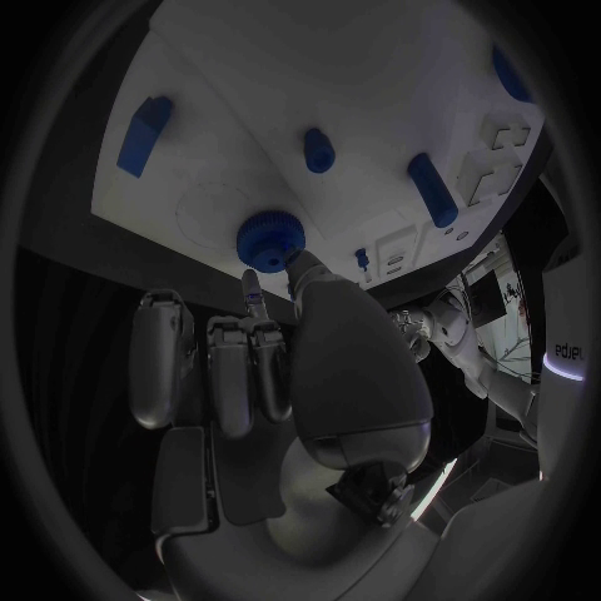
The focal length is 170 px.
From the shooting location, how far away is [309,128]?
6.3 cm

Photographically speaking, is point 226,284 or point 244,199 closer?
point 244,199

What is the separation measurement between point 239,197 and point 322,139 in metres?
0.067

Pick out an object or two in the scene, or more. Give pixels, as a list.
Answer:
- board (376, 75)

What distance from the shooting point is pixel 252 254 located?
133mm

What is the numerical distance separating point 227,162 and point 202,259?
3.74 inches

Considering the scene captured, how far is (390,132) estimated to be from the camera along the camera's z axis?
0.211ft

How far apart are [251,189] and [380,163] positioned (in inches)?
3.27

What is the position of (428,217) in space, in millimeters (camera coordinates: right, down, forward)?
(152, -76, 150)

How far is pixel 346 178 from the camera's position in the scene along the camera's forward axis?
9.0 centimetres

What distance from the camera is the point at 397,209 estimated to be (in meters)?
0.139

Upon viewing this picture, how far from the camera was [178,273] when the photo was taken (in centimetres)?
15.9

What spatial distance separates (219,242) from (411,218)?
19.7 centimetres

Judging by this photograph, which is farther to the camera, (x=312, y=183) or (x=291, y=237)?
(x=291, y=237)

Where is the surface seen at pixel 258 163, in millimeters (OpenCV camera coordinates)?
(-23, -65, 86)

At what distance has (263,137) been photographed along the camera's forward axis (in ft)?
0.205

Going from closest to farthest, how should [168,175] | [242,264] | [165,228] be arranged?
[168,175], [165,228], [242,264]

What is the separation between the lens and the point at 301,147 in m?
0.070
